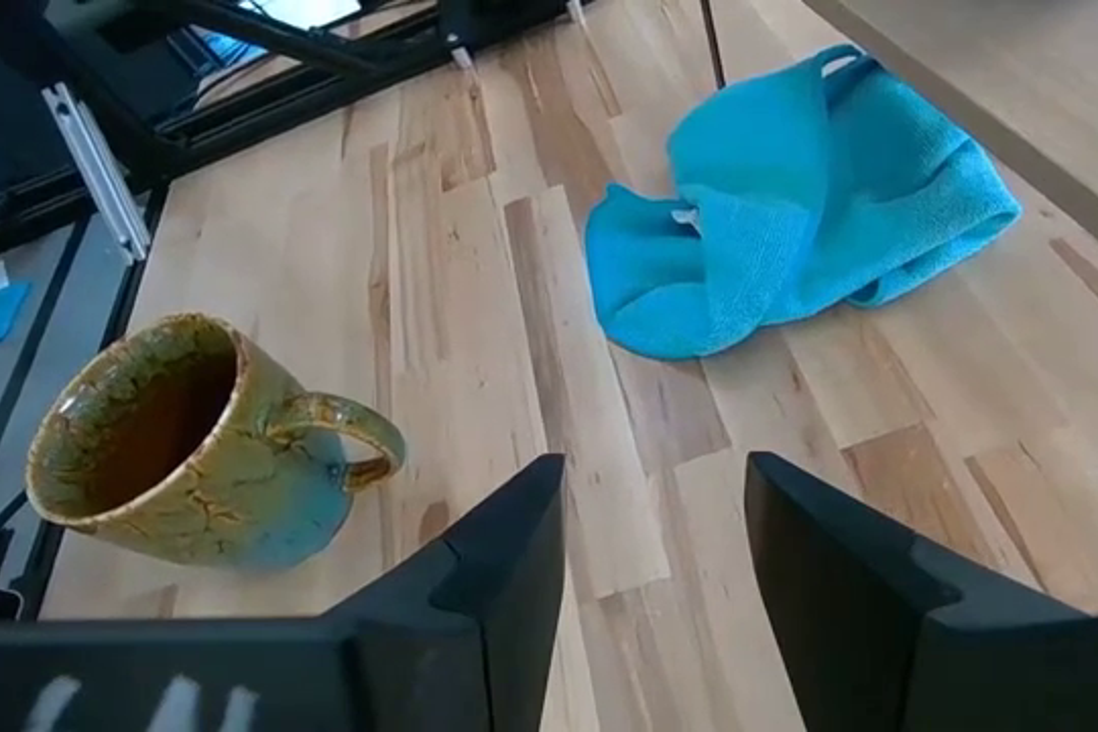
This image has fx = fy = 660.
If the teal cloth @ (844, 194) were knocked straight sideways toward the closer of the photo's left and right edges, which edge would it head for, right or left?
a: right b: left

a

To put the teal cloth @ (844, 194) dead centre, is aiming the camera a bit more to the left the correct fix?
a: yes b: no

b

Where, right or left, would the green-lined dark mug @ (190, 466) be in a left-right mirrored copy of the picture?
a: right b: left

a

